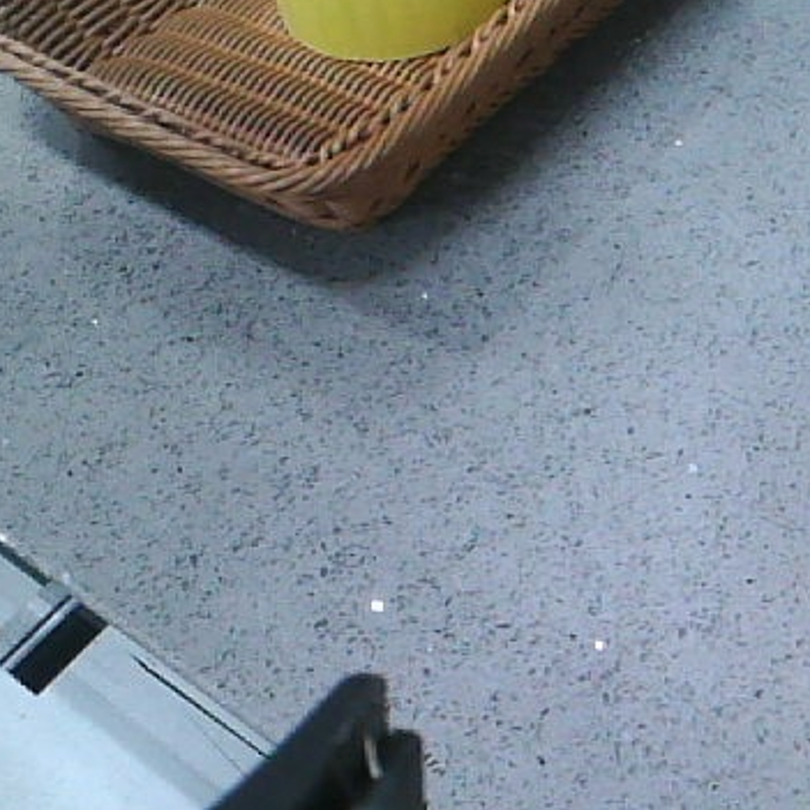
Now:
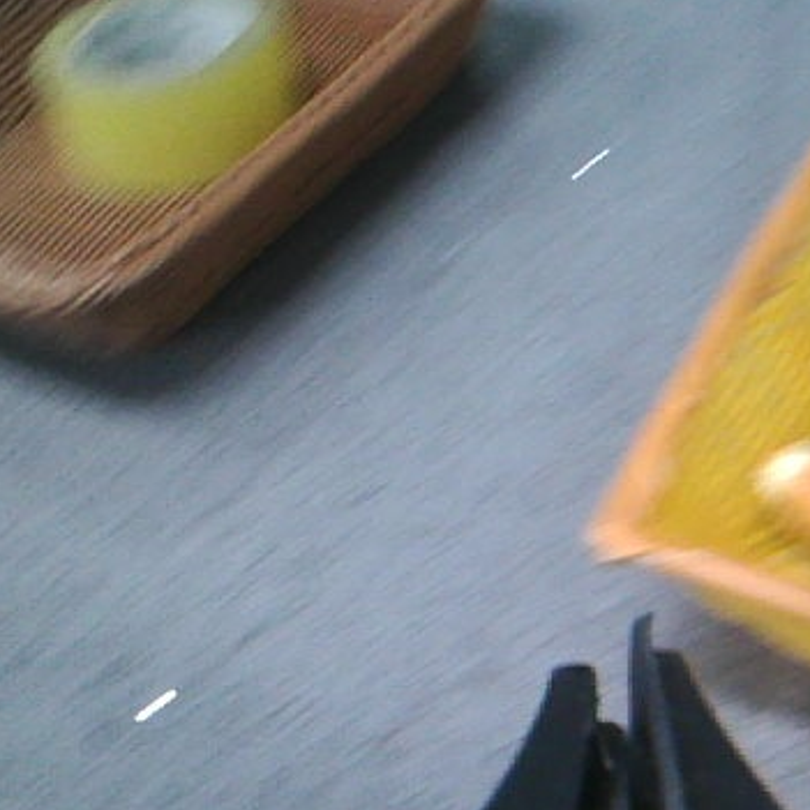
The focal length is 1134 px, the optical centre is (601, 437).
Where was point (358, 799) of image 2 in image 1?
[576, 735]
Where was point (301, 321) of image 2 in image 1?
[520, 209]
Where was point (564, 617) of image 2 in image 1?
[790, 570]
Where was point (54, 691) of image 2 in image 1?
[277, 580]
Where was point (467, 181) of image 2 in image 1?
[697, 62]
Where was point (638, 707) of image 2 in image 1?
on the gripper
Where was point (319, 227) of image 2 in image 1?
[540, 102]
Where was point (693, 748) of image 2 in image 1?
on the gripper
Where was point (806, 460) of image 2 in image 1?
out of view
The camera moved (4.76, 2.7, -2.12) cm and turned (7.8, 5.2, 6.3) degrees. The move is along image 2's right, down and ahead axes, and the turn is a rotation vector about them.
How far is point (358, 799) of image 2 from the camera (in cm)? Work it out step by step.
Match in image 1: (576, 735)
Lens distortion: small
With the camera's turn undone = (576, 735) rotated by (-7.8, -5.2, -6.3) degrees = (512, 916)
Shift in x = 512 - 358 = 154 px
Pixels from centre = 512 - 601 = -89 px
Depth = (focal length * move right - pixels from centre * move ahead) / shift = (1134 * 4.76 - (-89) * (-2.12)) / 154 = (5397.84 - 188.68) / 154 = 5209.16 / 154 = 33.8 cm
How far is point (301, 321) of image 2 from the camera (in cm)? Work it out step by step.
Match in image 1: (520, 209)
Lens distortion: small
With the camera's turn undone = (520, 209) rotated by (-7.8, -5.2, -6.3) degrees = (402, 380)
Shift in x = 402 - 301 = 101 px
Pixels from centre = 402 - 601 = -199 px
Depth = (focal length * move right - pixels from centre * move ahead) / shift = (1134 * 4.76 - (-199) * (-2.12)) / 101 = (5397.84 - 421.88) / 101 = 4975.96 / 101 = 49.3 cm
